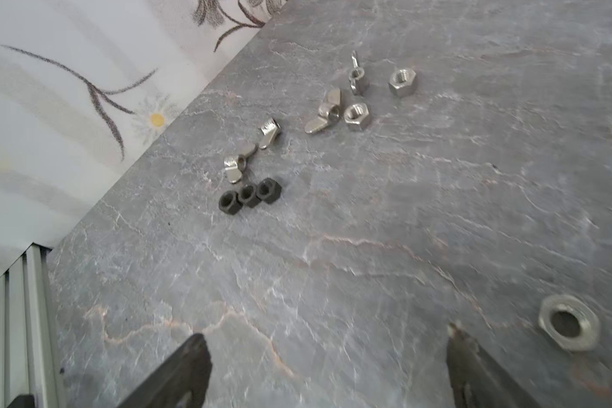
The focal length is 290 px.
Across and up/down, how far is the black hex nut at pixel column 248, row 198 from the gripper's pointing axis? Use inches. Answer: Left 2.9in, down 2.0in
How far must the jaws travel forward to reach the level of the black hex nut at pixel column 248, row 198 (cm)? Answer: 18.6cm
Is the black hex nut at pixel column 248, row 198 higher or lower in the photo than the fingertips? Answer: Higher
